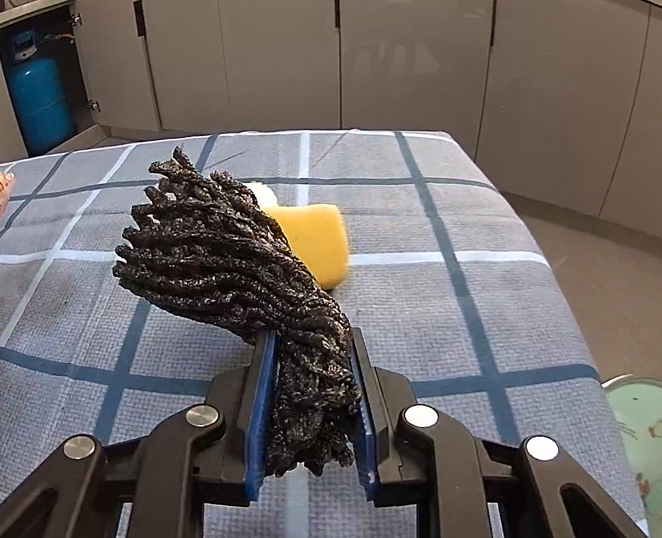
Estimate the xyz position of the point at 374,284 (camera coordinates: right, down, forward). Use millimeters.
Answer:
(29, 10, 268)

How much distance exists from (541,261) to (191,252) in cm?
26.1

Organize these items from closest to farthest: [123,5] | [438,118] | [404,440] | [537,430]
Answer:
[404,440], [537,430], [438,118], [123,5]

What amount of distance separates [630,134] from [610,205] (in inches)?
9.17

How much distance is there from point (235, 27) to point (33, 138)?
113.2cm

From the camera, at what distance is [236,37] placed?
1143 mm

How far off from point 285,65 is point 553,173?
88.4 cm

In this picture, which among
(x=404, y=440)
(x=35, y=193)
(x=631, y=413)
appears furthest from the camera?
(x=35, y=193)

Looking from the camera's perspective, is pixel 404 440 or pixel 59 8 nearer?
pixel 404 440

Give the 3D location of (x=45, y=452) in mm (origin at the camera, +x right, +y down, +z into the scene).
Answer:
(-153, 104, 163)

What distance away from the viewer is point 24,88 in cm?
128.0

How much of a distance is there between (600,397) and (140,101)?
179.6 centimetres

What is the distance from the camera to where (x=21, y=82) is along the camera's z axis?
1255mm

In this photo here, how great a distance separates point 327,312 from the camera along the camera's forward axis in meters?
0.113

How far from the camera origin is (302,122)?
4.158ft

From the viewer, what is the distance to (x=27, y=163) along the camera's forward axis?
0.431 meters

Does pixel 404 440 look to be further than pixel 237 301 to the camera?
No

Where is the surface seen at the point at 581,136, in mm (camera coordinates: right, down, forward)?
(703, -349, 918)

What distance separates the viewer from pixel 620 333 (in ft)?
2.681

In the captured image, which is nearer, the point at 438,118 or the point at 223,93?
the point at 438,118

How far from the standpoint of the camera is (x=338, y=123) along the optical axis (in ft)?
4.010

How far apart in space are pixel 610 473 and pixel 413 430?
0.170 meters

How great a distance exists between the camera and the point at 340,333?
0.108 meters
